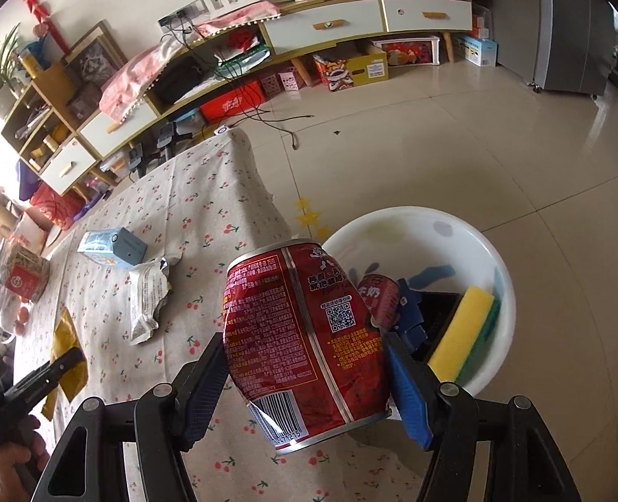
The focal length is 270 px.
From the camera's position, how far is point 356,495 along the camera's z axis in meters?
0.171

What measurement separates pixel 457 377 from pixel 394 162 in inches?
25.10

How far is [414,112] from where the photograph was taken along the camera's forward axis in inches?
31.05

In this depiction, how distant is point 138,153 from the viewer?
967 mm

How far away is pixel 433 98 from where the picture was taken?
81.8cm

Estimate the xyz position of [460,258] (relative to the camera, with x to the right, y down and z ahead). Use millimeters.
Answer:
(154, 6, 241)

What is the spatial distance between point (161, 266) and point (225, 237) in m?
0.076

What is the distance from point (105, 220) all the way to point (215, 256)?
0.298m

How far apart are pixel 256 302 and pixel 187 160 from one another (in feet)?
1.168

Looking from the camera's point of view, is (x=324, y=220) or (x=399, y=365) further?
(x=324, y=220)

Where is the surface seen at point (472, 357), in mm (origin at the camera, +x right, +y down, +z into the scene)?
(129, 81, 170)

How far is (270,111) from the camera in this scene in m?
1.002

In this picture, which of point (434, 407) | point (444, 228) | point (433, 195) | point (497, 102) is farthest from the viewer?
point (497, 102)

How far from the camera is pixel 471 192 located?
58.3 centimetres

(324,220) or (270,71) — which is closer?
(324,220)

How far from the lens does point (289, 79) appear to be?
3.337ft

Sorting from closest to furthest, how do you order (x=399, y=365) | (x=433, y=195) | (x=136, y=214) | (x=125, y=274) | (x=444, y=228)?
1. (x=399, y=365)
2. (x=444, y=228)
3. (x=125, y=274)
4. (x=136, y=214)
5. (x=433, y=195)

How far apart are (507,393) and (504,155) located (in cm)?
65.4

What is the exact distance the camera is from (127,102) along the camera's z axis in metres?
0.788

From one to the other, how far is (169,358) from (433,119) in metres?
0.938

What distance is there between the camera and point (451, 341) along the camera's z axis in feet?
0.589

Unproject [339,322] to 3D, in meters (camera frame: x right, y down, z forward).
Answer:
(0.011, 0.027, 0.098)

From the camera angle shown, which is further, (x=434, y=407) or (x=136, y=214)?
(x=136, y=214)
